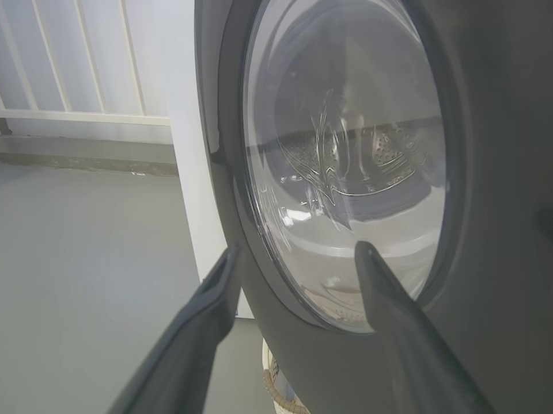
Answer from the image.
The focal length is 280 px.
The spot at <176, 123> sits 43.2 centimetres from the camera.
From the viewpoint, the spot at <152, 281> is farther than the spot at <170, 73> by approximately 36.4 centimetres.
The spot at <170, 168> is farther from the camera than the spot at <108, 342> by 69.5 centimetres.
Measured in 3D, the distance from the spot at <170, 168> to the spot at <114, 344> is 84.0 centimetres.
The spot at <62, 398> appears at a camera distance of 51.7 centimetres.
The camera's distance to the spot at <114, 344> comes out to 60.7 centimetres.
